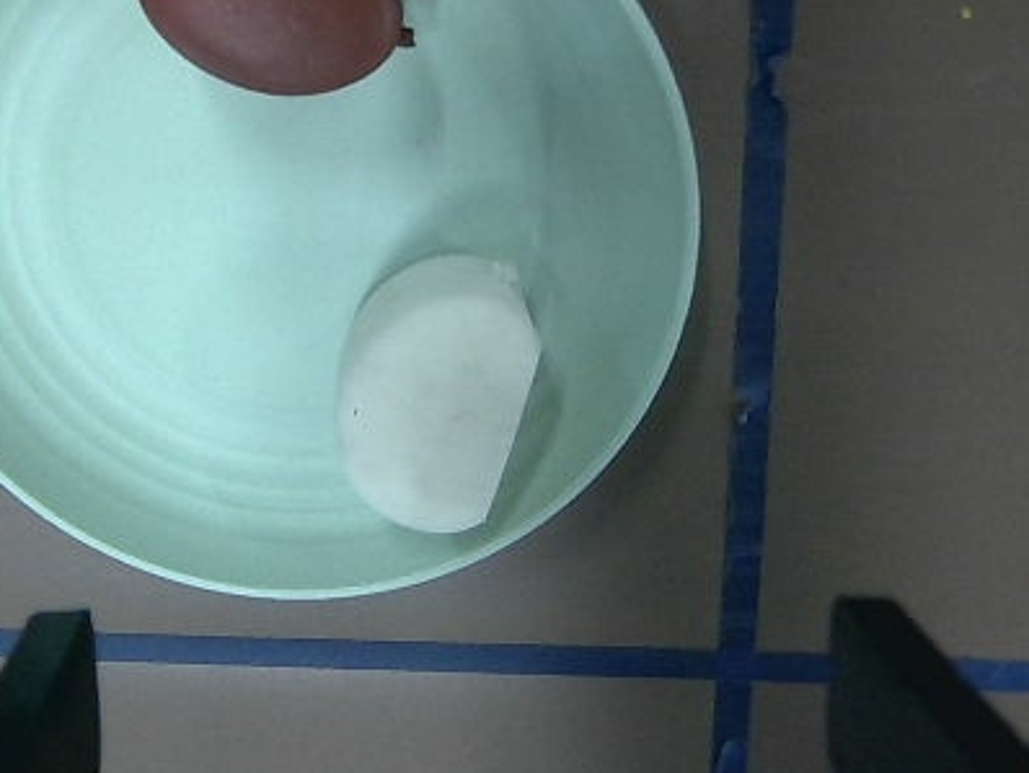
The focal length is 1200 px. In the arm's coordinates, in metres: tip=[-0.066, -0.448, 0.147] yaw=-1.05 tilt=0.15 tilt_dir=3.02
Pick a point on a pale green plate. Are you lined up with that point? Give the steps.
Pale green plate: at (133, 249)
Spot straight below the gripper: (464, 335)
Offset right in the image ≈ -0.086 m
Offset up in the image ≈ 0.013 m
Image right, in the arm's axes = (cos(yaw), sin(yaw)) = (cos(-1.05), sin(-1.05)) = (0.498, -0.867)
Image up, in the arm's axes = (-sin(yaw), cos(yaw)) = (0.867, 0.498)
Move = offset right · image right + offset up · image up = -0.086 · (0.498, -0.867) + 0.013 · (0.867, 0.498) = (-0.032, 0.081) m
Goal = tip + move = (-0.066, -0.448) + (-0.032, 0.081) = (-0.098, -0.367) m
Length of the move = √((-0.032)² + 0.081²) = 0.087 m
Lined up (within 0.02 m)? 0.087 ≥ 0.02, so no
